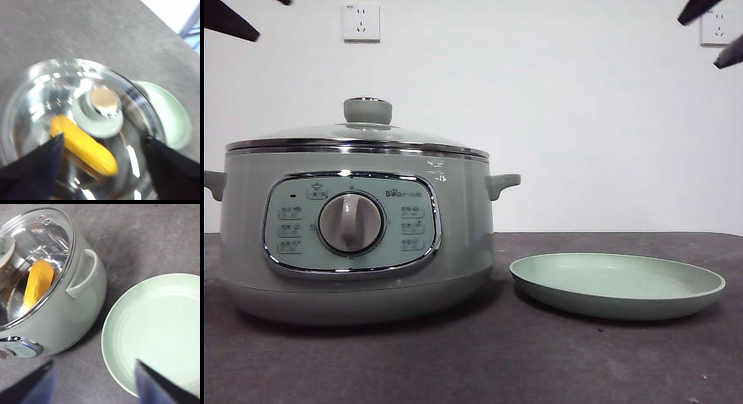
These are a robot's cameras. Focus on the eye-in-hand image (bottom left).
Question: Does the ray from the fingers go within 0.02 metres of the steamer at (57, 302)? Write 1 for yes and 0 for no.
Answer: 0

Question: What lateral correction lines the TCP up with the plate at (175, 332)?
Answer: Probably 12.2 centimetres right.

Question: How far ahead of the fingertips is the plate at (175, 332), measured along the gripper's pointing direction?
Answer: Approximately 19.4 centimetres.

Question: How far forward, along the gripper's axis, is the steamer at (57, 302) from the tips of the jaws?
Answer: The steamer at (57, 302): 18.9 centimetres.

